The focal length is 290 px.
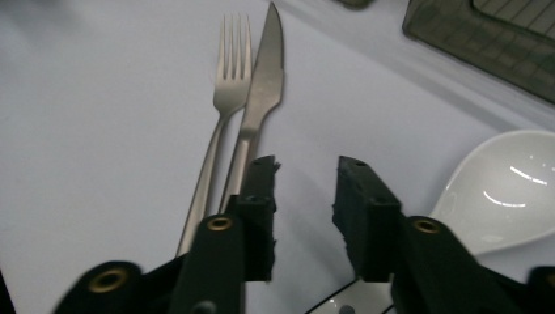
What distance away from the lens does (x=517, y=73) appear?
0.151m

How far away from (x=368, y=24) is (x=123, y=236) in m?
0.200

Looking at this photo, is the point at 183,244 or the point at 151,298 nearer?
the point at 151,298

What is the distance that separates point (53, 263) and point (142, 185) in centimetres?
5.6

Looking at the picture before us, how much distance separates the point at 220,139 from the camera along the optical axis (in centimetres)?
16.6

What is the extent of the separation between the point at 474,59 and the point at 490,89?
0.067 ft

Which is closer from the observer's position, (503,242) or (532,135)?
(503,242)

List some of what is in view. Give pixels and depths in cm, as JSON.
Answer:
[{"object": "knife", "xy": [258, 98], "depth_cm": 17.5}, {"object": "white spoon", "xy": [503, 190], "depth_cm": 13.1}]

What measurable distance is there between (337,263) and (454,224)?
5.6cm

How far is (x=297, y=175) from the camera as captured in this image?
0.487 feet

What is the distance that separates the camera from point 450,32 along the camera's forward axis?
0.163 meters

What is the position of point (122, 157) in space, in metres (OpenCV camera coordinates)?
(-0.093, 0.001, 0.169)

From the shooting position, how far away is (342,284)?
0.122 metres

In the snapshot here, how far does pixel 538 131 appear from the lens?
0.141m

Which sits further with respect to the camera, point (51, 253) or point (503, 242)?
point (51, 253)

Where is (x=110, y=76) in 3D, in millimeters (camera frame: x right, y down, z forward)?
(-121, -58, 206)

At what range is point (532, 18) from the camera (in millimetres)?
180

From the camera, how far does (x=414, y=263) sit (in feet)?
0.190
